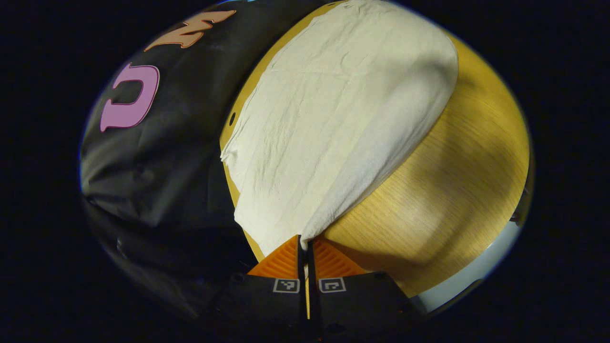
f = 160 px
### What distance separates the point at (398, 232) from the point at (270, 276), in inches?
about 3.5 in

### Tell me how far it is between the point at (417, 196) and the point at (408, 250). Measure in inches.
about 1.7 in

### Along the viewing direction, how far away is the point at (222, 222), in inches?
about 21.6 in

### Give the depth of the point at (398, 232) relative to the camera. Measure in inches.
about 3.2 in

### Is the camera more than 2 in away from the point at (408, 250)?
yes

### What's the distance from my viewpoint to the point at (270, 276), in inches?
about 2.9 in

